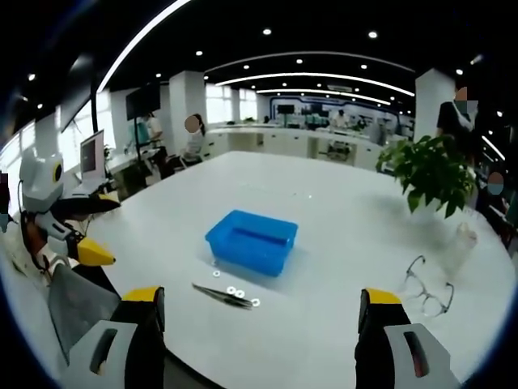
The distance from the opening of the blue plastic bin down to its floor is 5.0 cm.
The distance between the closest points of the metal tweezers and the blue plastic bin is 6.1 cm.
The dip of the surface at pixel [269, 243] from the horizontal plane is 4 degrees.
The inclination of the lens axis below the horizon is 26 degrees.
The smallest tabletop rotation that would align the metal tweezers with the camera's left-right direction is 19 degrees.
